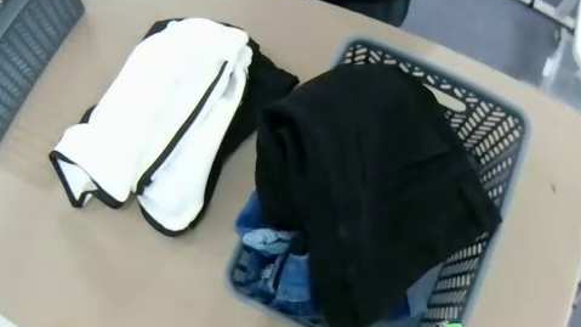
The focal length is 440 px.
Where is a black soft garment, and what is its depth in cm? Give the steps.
Pixel: (366, 170)
Edge pixels: (305, 83), (420, 275)
Apparent size = √((420 − 305)² + (275 − 83)²) = 224 px
Physical size ≈ 19.8 cm
Depth = focal length × physical size / apparent size = 440 × 19.8 / 224 = 38.9 cm
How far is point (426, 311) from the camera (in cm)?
50.3
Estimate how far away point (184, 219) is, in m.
0.49
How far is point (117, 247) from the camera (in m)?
0.51
